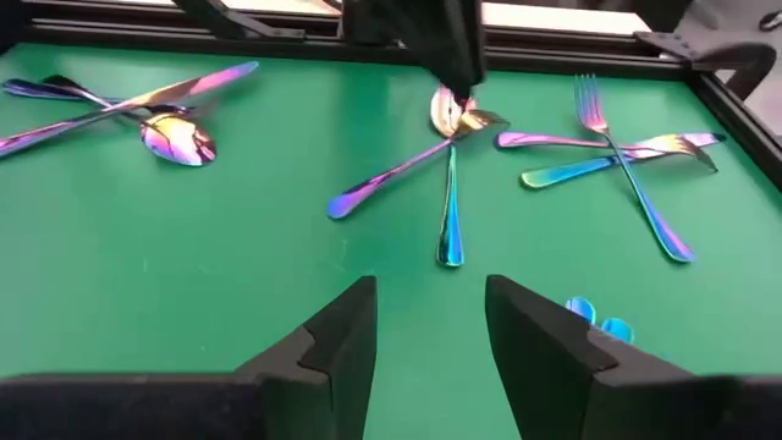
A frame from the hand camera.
<question>what correction lines the end effector up with the fork at pixel (588, 97)? horizontal and vertical</question>
<answer>right 0.194 m / up 0.034 m</answer>
<question>How far do I shift left or right to line up with the iridescent knife at pixel (175, 92)?</question>
<answer>left 0.203 m</answer>
<question>Estimate the sideways and vertical offset of the spoon at pixel (479, 121) from the gripper's line of sight.</question>
<answer>right 0.069 m / up 0.016 m</answer>
<question>pointing line of jaws within 0.04 m of the slim handle at pixel (449, 242)</question>
<answer>nope</answer>
<question>Up or down relative to the camera picture to get the arm pointing at the iridescent knife at pixel (175, 92)?</question>
<answer>up</answer>
<question>Report the depth value at the slim handle at pixel (449, 242).</question>
<answer>0.274 m</answer>
